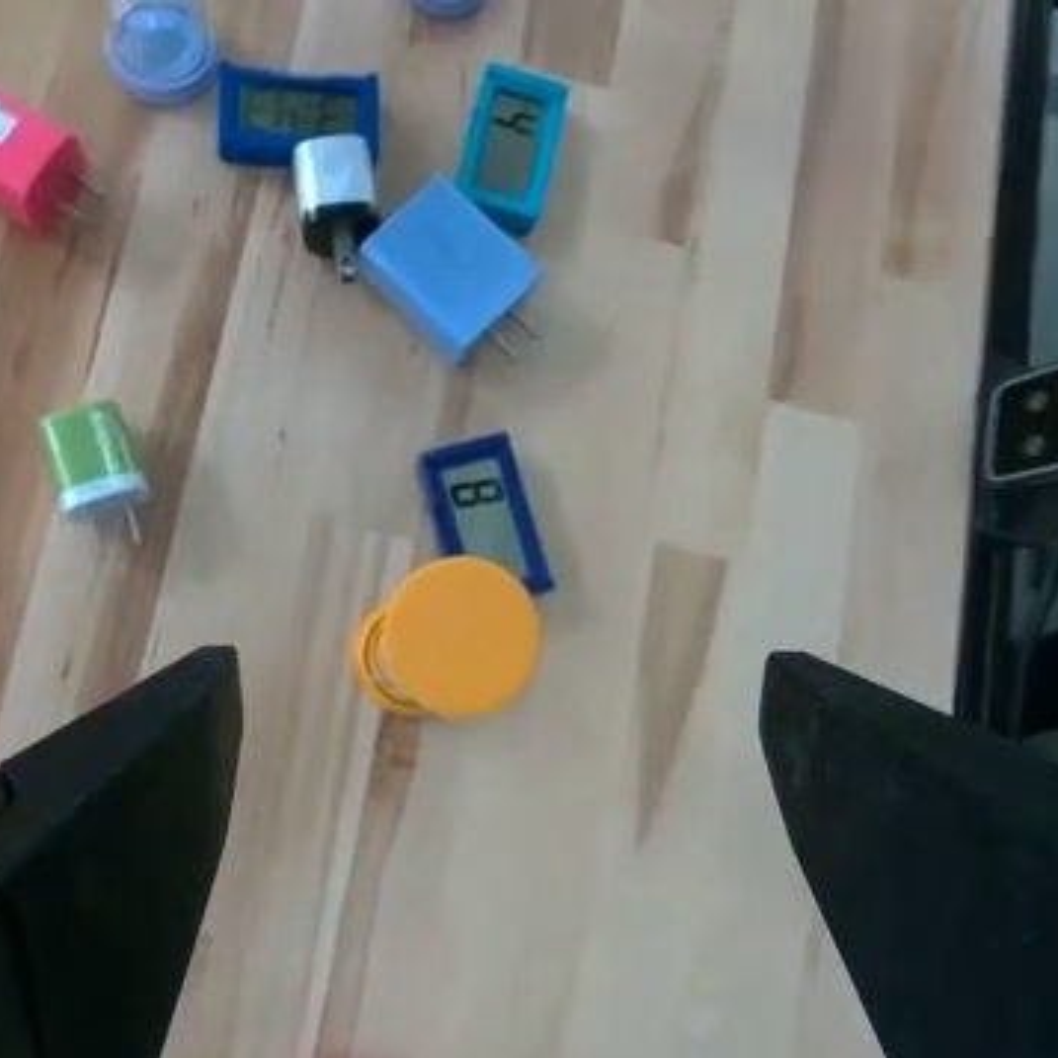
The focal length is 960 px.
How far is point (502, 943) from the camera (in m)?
0.346
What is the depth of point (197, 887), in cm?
9.2
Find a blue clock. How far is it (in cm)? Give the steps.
Pixel: (484, 511)
Endpoints: (436, 536), (532, 507)
Apparent span = sqrt((532 - 436)^2 + (536 - 507)^2) = 100 px
Physical span ≈ 3.8 cm
Depth = focal length * physical span / apparent span = 960 * 3.8 / 100 = 36.5 cm
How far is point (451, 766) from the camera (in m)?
0.354
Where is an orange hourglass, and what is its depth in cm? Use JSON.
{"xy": [451, 635], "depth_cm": 26.3}
